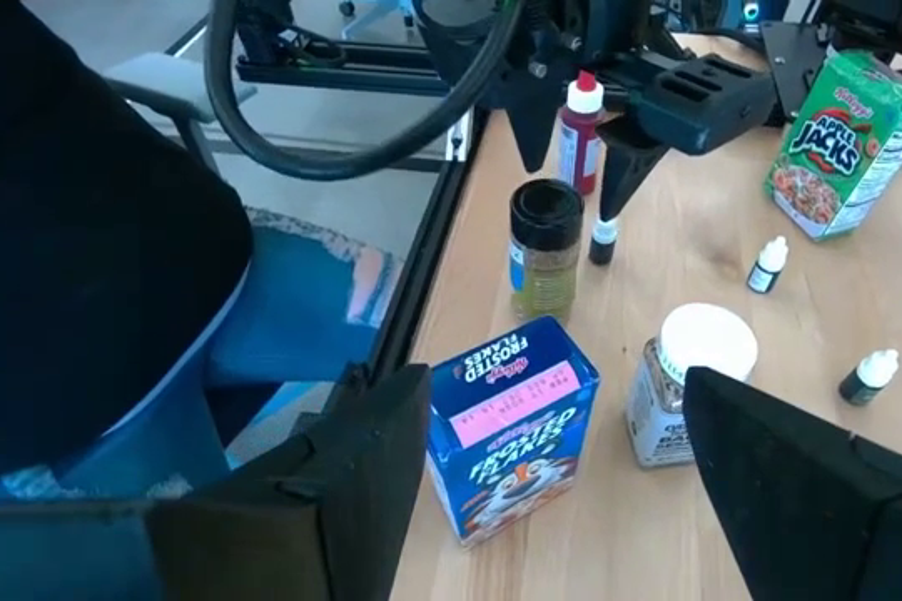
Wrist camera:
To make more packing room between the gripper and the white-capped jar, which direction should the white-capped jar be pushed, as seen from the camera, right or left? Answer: right
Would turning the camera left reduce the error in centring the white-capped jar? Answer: no
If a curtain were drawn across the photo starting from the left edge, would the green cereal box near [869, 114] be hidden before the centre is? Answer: no
